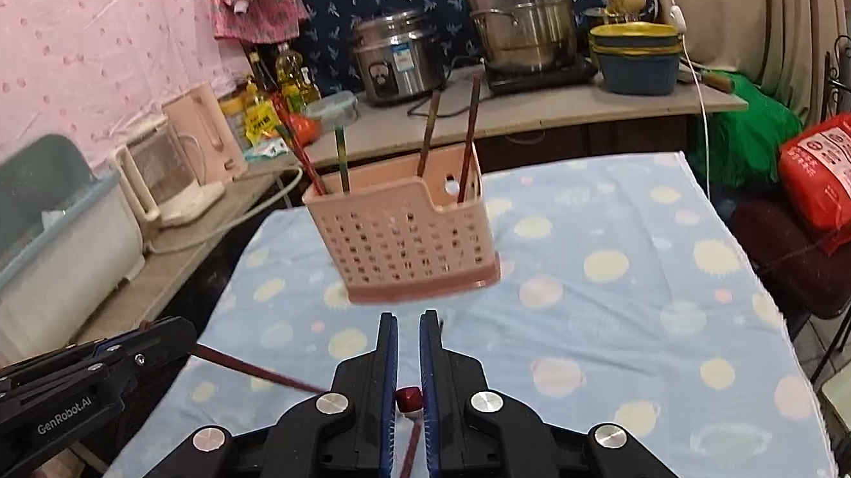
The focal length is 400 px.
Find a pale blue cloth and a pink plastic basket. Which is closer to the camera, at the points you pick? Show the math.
Pale blue cloth: at (630, 310), depth ≈ 34.0 cm
Pink plastic basket: at (398, 238), depth ≈ 41.8 cm
Depths: 34.0 < 41.8
Closer: pale blue cloth
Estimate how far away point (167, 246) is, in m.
0.66
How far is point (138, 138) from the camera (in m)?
0.65
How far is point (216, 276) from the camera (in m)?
0.79
